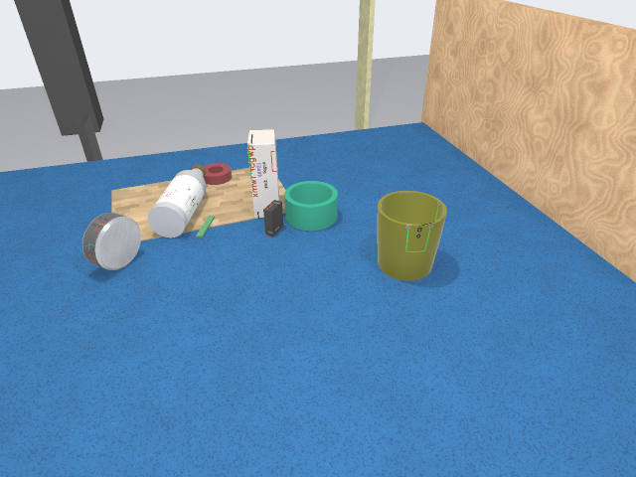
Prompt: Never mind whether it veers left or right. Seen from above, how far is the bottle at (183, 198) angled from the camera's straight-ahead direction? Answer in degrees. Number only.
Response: 4

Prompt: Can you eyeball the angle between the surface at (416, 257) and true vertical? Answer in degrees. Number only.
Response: 5

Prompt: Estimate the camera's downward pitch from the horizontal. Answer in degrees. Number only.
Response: 35

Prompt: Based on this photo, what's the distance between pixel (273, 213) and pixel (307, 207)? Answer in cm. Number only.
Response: 6

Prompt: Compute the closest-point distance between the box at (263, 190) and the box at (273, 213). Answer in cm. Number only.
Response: 2

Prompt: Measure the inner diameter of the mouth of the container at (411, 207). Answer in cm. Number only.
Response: 9

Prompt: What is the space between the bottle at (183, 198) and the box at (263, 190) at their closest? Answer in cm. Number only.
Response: 9

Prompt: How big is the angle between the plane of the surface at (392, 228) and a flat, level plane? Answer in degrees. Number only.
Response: 88

